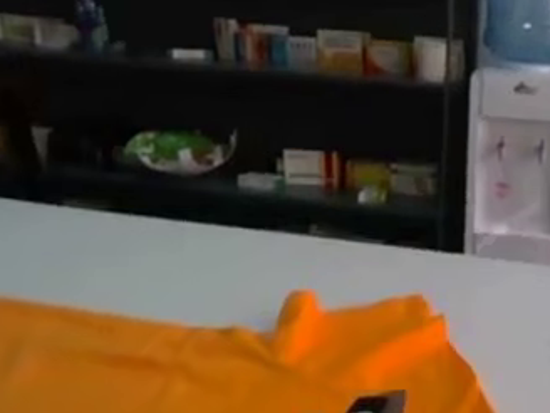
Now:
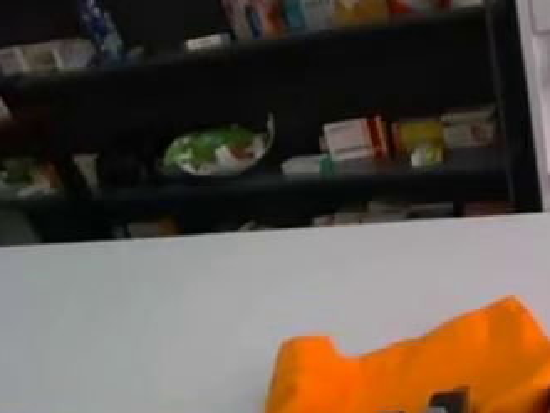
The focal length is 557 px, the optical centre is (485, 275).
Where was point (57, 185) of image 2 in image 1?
[0, 149]
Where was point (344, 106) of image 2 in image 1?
[306, 138]
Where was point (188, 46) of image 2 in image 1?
[173, 54]
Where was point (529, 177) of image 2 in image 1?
[456, 230]
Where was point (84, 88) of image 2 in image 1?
[55, 65]
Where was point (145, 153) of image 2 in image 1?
[103, 139]
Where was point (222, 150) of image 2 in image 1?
[184, 151]
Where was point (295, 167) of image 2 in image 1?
[251, 180]
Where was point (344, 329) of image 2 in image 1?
[318, 295]
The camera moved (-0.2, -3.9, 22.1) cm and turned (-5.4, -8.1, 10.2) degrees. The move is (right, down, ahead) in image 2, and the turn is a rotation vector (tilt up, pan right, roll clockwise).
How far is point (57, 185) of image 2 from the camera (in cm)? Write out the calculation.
Same point in image 1: (0, 149)
Lens distortion: too large to triangulate
Depth by eye ≈ 199.0 cm
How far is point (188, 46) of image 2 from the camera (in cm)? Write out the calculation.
Same point in image 1: (173, 54)
Lens distortion: small
With the camera's turn undone = (173, 54) rotated by (5.4, 8.1, -10.2) degrees = (223, 60)
Parallax in x = 223 - 188 = 35 px
Pixels from centre = 223 - 485 = -262 px
Depth = (focal length * move right - pixels from centre * move ahead) / parallax = (557 * (-0.2) - (-262) * 22.1) / 35 = (-111.4 - (-5790.2)) / 35 = 5678.8 / 35 = 162.3 cm
